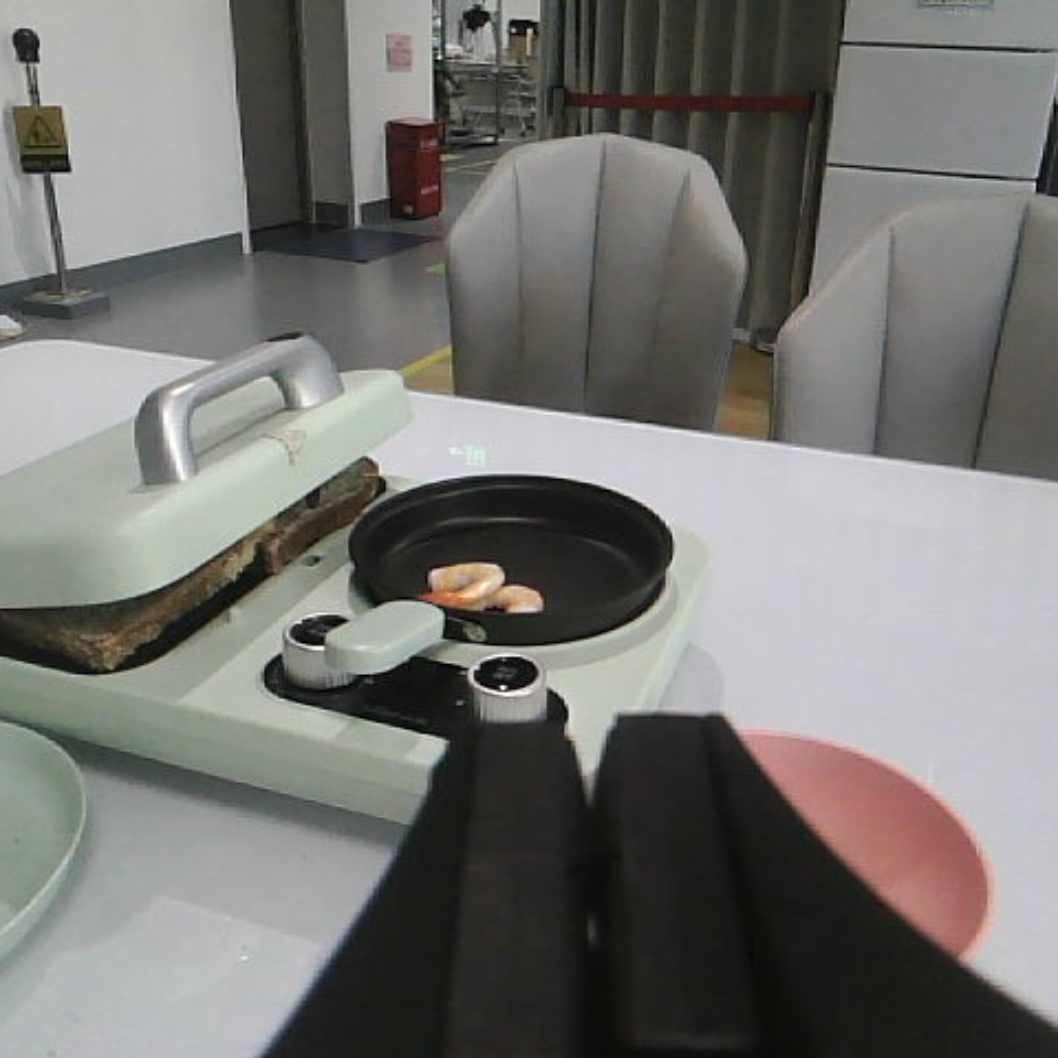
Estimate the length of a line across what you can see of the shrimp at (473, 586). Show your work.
Physical size ≈ 3.5 cm
Edges: (430, 586), (499, 586)
Apparent size = 499 - 430 = 69 px
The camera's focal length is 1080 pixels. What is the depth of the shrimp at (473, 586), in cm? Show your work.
Depth = focal length × physical size / apparent size = 1080 × 3.5 / 69 = 54.8 cm
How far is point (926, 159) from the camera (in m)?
2.992
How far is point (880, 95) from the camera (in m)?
2.991
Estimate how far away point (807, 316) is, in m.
1.257
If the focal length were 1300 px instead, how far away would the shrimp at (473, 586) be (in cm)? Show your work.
Depth = focal length × physical size / apparent size = 1300 × 3.5 / 69 = 65.9 cm
